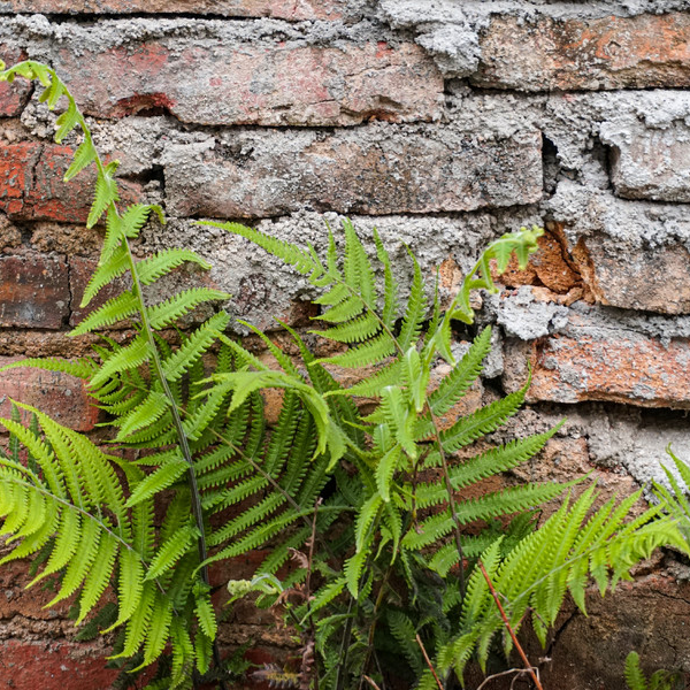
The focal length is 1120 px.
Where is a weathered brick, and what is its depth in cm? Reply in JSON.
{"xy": [258, 82], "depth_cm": 65.1}
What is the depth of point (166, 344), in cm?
63.5
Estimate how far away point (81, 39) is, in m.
0.647
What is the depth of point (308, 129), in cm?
65.7
